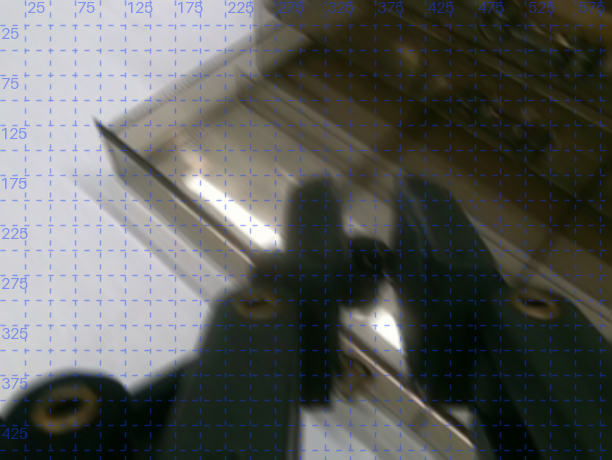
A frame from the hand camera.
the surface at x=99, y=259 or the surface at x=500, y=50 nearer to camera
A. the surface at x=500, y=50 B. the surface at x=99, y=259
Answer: A.
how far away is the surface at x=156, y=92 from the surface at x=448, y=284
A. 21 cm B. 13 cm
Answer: A.
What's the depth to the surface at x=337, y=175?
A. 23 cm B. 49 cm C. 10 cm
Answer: A.
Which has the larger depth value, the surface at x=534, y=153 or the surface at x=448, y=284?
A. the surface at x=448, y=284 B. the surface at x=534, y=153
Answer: B.
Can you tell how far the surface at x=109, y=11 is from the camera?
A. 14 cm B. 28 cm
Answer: B.
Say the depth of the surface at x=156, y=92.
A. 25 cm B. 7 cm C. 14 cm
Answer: A.
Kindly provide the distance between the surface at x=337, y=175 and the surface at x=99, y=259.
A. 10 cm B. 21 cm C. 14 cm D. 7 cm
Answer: A.
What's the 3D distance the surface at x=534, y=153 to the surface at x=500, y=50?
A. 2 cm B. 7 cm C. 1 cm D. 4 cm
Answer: D.
